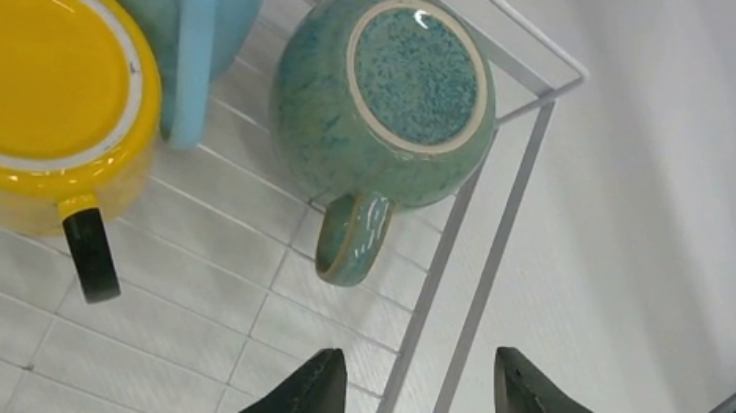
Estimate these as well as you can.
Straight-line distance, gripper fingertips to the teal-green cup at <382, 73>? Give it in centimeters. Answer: about 16.0 cm
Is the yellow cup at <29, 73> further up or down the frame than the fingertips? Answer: up
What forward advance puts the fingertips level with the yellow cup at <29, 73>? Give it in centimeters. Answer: about 10.2 cm
